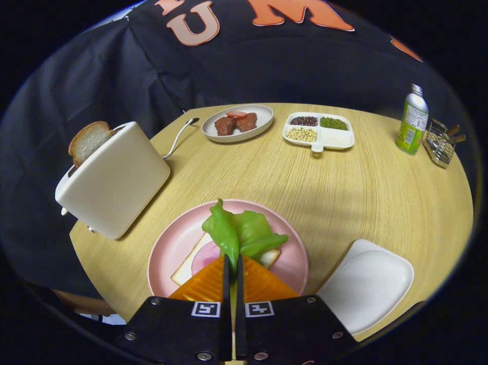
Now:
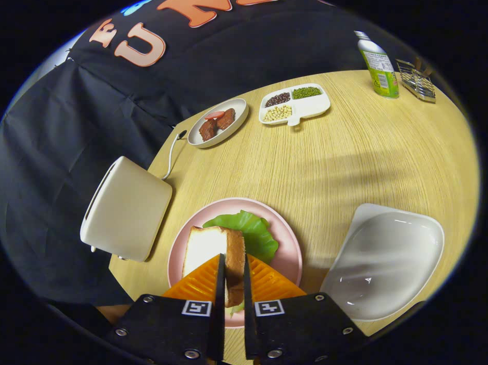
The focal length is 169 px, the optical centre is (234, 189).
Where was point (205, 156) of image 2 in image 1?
[215, 150]
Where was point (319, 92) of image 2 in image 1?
[346, 127]
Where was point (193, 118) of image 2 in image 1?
[210, 110]
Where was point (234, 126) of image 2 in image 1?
[255, 131]
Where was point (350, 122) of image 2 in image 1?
[365, 165]
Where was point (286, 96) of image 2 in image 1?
[314, 120]
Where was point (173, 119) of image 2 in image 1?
[187, 104]
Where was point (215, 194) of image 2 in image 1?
[218, 192]
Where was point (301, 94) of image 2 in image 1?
[329, 124]
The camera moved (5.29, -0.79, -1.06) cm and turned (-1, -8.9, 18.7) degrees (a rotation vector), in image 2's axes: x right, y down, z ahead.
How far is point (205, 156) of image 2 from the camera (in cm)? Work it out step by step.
Same point in image 1: (215, 150)
Lens distortion: too large to triangulate
Estimated depth ≈ 39.4 cm
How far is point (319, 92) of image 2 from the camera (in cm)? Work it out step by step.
Same point in image 1: (346, 127)
Lens distortion: too large to triangulate
Estimated depth ≈ 26.8 cm
